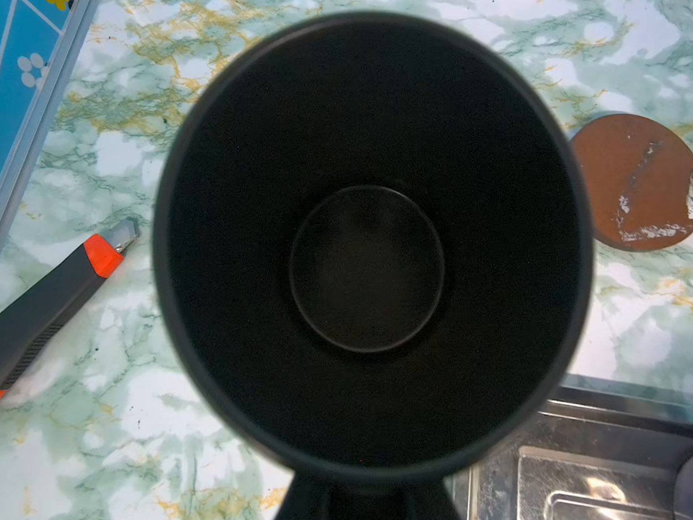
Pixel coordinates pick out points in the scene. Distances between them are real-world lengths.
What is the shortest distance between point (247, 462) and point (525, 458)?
0.626 ft

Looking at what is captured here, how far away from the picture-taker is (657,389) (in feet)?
0.77

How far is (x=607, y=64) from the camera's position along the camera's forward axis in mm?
286

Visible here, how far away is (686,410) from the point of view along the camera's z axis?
22.6cm

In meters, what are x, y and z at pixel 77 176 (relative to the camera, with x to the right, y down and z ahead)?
(-0.236, -0.070, 0.305)

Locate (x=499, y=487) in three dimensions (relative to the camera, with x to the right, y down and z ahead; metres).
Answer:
(0.103, 0.141, 0.231)

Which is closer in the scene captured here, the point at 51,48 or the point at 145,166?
the point at 145,166

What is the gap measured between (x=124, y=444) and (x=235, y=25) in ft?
1.15

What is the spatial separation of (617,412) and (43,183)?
0.48 metres

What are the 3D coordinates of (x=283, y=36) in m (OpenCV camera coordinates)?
(-0.013, -0.042, 0.065)

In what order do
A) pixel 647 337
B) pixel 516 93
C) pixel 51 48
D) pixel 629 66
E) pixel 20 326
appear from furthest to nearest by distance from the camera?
pixel 51 48 > pixel 629 66 > pixel 20 326 > pixel 647 337 > pixel 516 93

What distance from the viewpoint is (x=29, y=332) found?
26.2 centimetres

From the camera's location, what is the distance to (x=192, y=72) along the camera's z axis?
1.044ft

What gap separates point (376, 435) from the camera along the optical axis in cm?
7.4

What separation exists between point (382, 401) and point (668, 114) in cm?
36.1

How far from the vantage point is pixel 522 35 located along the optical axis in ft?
0.98

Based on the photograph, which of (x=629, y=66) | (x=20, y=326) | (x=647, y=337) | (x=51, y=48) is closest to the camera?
(x=647, y=337)

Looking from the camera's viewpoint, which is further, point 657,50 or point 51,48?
point 51,48

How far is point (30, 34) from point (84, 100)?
0.14 metres

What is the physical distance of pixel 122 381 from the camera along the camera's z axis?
0.27 m

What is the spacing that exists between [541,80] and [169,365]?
15.11 inches

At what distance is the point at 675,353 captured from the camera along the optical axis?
9.40 inches

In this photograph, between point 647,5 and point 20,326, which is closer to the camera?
point 20,326
